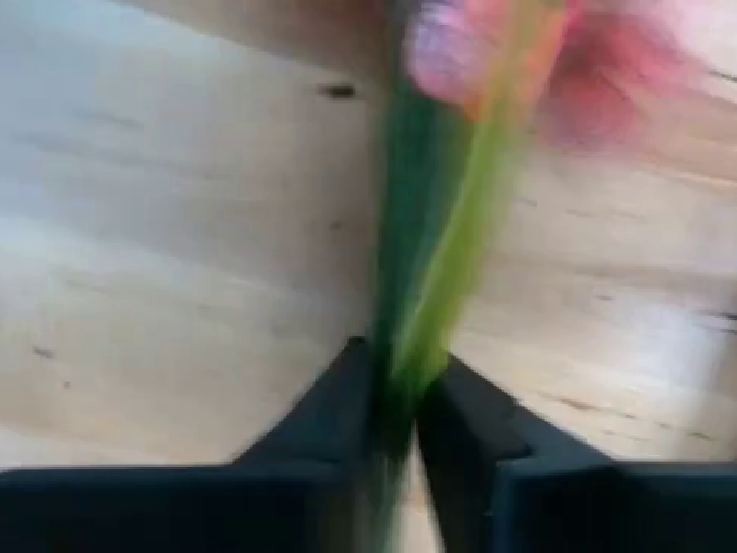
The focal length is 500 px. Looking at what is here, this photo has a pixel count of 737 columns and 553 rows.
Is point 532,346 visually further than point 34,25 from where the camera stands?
Yes

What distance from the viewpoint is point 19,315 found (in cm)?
9.2

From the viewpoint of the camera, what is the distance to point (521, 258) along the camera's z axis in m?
0.10

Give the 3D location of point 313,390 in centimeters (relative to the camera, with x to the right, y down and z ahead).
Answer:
(-0.9, 1.8, 7.9)

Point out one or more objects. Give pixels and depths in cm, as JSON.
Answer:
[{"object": "blossoms", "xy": [524, 56], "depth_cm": 7.6}]

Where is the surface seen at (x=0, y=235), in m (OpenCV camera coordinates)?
(-0.067, -0.007, 0.087)

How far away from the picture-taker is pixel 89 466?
10.3cm

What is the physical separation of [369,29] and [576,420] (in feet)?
0.31

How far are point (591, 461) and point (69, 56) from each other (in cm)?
9.9

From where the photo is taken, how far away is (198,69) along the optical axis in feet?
0.28

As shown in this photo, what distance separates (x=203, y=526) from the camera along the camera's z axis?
0.115 feet

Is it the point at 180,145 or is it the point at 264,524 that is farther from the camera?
the point at 180,145

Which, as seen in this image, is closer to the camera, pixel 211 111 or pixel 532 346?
pixel 211 111

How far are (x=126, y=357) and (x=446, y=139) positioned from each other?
7.3 cm

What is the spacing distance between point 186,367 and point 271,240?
0.03m

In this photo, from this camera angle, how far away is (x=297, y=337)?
0.10 m

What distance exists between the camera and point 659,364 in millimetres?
115

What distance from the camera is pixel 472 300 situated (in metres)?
0.10
